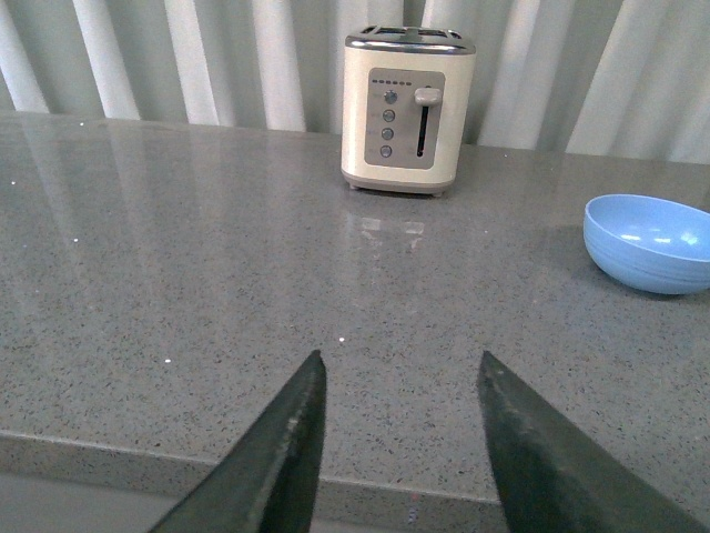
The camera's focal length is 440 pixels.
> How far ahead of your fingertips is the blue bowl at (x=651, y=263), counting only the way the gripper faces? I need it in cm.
23.6 cm
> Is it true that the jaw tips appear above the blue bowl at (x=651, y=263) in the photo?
no
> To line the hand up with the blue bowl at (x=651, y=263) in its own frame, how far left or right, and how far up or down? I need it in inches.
9.2 in right and 4.1 in down
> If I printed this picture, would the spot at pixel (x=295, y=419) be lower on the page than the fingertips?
yes
